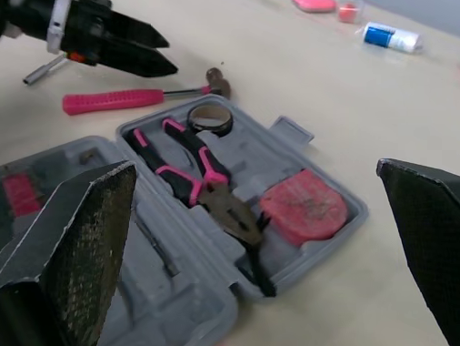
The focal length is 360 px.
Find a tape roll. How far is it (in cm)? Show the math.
Location: (215, 118)
Opposite edges: (187, 120), (232, 120)
Span in pixels = 232 - 187 = 45 px
Real span ≈ 4.3 cm
Distance = focal length × real span / span in pixels = 360 × 4.3 / 45 = 34.4 cm
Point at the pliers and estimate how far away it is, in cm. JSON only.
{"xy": [233, 214], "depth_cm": 25.6}
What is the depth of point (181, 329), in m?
0.20
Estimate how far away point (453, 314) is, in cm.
7.0
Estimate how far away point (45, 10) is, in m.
0.32
